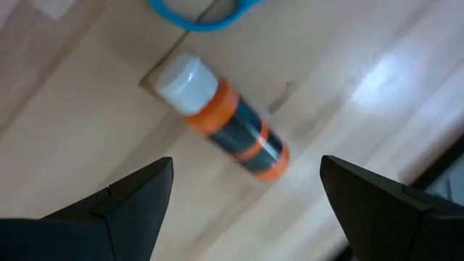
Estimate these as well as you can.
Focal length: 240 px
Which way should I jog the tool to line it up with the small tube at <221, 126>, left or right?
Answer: Left.
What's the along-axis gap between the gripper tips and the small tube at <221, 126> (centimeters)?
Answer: 2.7 cm.
